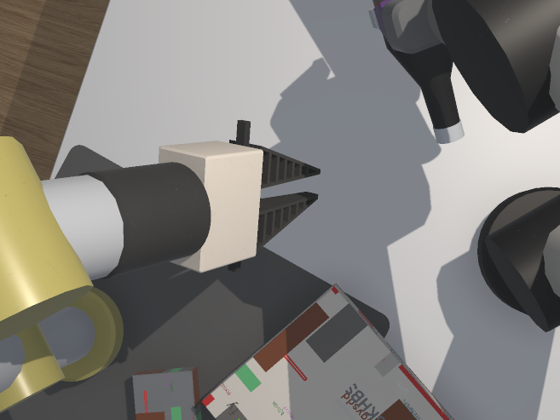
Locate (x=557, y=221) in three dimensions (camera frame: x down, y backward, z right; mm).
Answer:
(10, -646, 260)

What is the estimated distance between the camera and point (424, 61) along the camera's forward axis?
2.242 feet

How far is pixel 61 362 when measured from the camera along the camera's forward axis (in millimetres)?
718

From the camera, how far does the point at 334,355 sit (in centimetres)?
73.9

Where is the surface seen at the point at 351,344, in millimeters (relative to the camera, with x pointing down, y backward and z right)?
(144, -737, 77)

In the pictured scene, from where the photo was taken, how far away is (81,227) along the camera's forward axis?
0.382 m

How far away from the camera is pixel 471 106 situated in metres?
0.792

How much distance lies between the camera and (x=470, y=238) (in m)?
0.786

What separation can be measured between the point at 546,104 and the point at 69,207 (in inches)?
11.08

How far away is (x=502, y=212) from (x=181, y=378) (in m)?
0.406

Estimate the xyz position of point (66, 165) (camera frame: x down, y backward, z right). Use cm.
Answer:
(-5.5, -84.3, -26.3)

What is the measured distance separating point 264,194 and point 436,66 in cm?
25.1

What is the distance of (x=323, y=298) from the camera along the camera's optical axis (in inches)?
29.23

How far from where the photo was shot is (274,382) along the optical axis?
2.443 ft

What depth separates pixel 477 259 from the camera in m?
0.785
